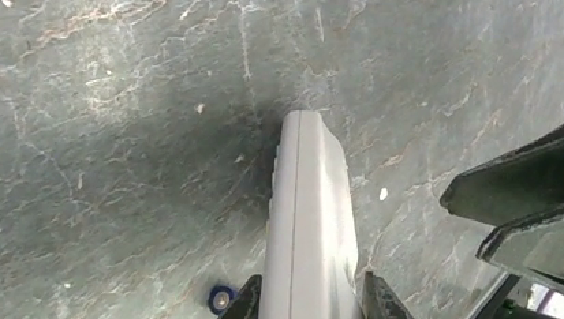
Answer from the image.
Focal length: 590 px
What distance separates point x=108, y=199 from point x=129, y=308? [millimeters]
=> 35
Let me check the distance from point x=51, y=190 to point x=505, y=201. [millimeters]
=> 148
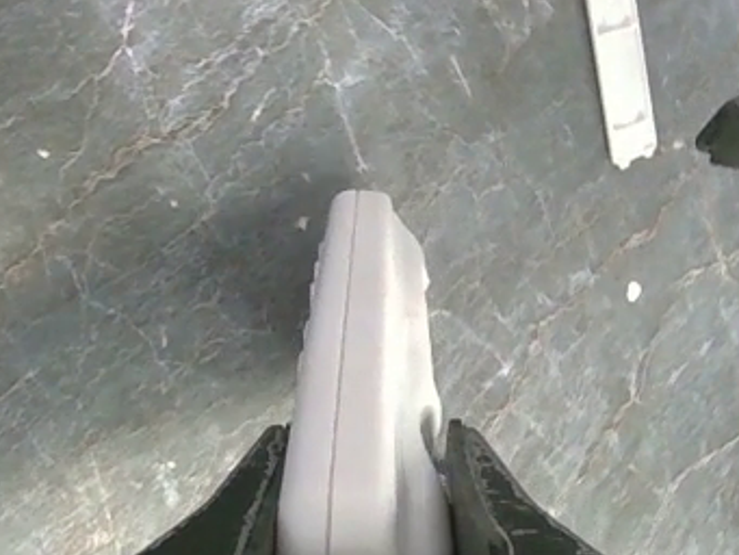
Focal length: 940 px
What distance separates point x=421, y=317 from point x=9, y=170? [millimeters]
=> 84
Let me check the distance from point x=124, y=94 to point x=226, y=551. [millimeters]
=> 124
